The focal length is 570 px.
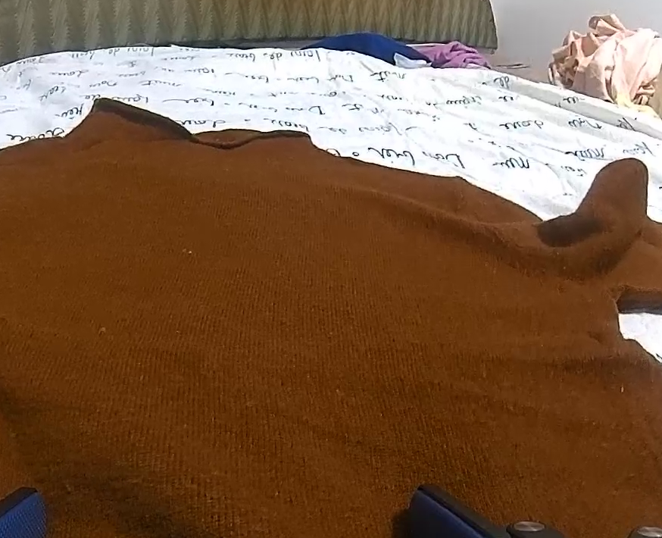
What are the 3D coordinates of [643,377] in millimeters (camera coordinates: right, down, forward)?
(128, 38, 202)

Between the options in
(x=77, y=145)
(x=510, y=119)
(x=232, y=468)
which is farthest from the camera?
(x=510, y=119)

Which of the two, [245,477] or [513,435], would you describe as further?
[513,435]

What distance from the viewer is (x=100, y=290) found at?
210mm

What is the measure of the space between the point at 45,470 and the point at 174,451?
0.04 metres

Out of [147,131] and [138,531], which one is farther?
[147,131]

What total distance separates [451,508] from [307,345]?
90mm

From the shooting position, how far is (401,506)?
143mm

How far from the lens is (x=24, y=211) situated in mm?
262

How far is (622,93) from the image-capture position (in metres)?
0.99

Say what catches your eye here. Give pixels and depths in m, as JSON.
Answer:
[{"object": "brown knit sweater", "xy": [205, 309], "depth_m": 0.209}, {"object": "white bedsheet", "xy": [386, 113], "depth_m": 0.553}]

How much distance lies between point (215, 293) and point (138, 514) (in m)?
0.11

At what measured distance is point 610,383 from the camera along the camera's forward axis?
7.78 inches

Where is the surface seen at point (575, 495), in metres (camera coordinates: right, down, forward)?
(0.077, 0.064, 0.151)

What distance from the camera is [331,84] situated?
648 mm

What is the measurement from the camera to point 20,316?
18.5 cm

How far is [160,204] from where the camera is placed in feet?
0.94

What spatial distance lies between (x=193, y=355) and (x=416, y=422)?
0.249 ft
